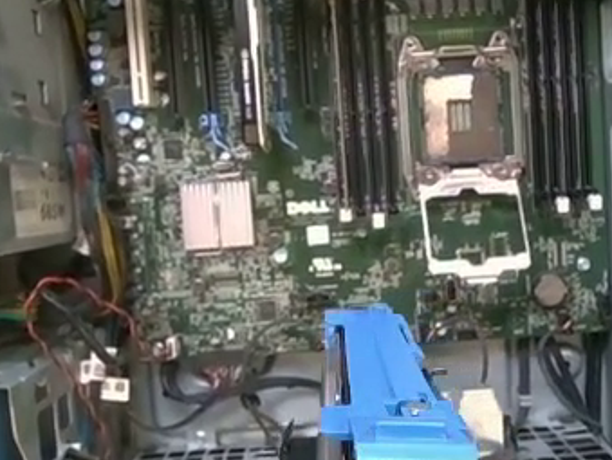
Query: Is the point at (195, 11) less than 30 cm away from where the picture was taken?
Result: no
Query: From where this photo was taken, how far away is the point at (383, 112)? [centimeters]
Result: 44.9 cm, roughly.
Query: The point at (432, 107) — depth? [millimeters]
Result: I'd say 451 mm.
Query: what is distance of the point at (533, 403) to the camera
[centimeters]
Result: Around 47.9 cm.
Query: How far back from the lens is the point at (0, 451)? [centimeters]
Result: It's 37.2 cm away.
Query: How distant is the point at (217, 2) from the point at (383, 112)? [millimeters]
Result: Straight line: 125 mm.
